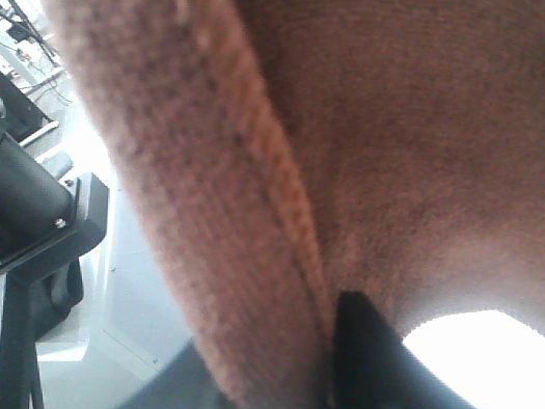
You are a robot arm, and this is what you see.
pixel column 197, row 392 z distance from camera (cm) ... 7.7
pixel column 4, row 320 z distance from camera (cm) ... 31.8
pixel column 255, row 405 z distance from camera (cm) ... 7.9
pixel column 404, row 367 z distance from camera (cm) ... 8.5
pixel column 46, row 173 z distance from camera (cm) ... 36.2
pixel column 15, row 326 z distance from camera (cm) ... 32.3
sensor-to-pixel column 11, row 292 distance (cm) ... 33.5
